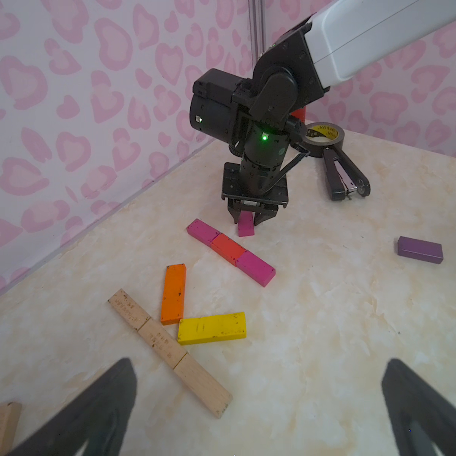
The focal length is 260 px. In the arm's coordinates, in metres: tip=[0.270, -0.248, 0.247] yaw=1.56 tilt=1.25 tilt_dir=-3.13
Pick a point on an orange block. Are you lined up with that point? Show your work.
Orange block: pixel (173, 290)
Where the gripper would land if lowered vertically: (277, 451)
Error right in the picture ≈ -0.145 m
Error up in the picture ≈ 0.175 m
Picture right, in the arm's axes = (cos(yaw), sin(yaw)) = (cos(1.56), sin(1.56)) = (0.011, 1.000)
Picture up, in the arm's axes = (-sin(yaw), cos(yaw)) = (-1.000, 0.011)
Move = error right × picture right + error up × picture up = -0.145 × (0.011, 1.000) + 0.175 × (-1.000, 0.011) = (-0.177, -0.143) m
New position = tip + move = (0.270, -0.248) + (-0.177, -0.143) = (0.093, -0.391) m
Length of the move = √((-0.177)² + (-0.143)²) = 0.228 m
Lined up (within 0.02 m)? 0.228 ≥ 0.02, so no
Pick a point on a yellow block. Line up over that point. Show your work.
Yellow block: pixel (217, 328)
Where the gripper would land if lowered vertically: (277, 451)
Error right in the picture ≈ -0.073 m
Error up in the picture ≈ 0.118 m
Picture right, in the arm's axes = (cos(yaw), sin(yaw)) = (cos(1.56), sin(1.56)) = (0.011, 1.000)
Picture up, in the arm's axes = (-sin(yaw), cos(yaw)) = (-1.000, 0.011)
Move = error right × picture right + error up × picture up = -0.073 × (0.011, 1.000) + 0.118 × (-1.000, 0.011) = (-0.119, -0.072) m
New position = tip + move = (0.270, -0.248) + (-0.119, -0.072) = (0.151, -0.320) m
Length of the move = √((-0.119)² + (-0.072)²) = 0.139 m
Lined up to begin with (within 0.02 m)? 0.139 ≥ 0.02, so no
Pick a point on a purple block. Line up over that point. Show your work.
Purple block: pixel (417, 249)
Where the gripper would land if lowered vertically: (277, 451)
Error right in the picture ≈ 0.230 m
Error up in the picture ≈ 0.222 m
Picture right, in the arm's axes = (cos(yaw), sin(yaw)) = (cos(1.56), sin(1.56)) = (0.011, 1.000)
Picture up, in the arm's axes = (-sin(yaw), cos(yaw)) = (-1.000, 0.011)
Move = error right × picture right + error up × picture up = 0.230 × (0.011, 1.000) + 0.222 × (-1.000, 0.011) = (-0.219, 0.232) m
New position = tip + move = (0.270, -0.248) + (-0.219, 0.232) = (0.051, -0.016) m
Length of the move = √((-0.219)² + 0.232²) = 0.319 m
Lined up to begin with (within 0.02 m)? 0.319 ≥ 0.02, so no
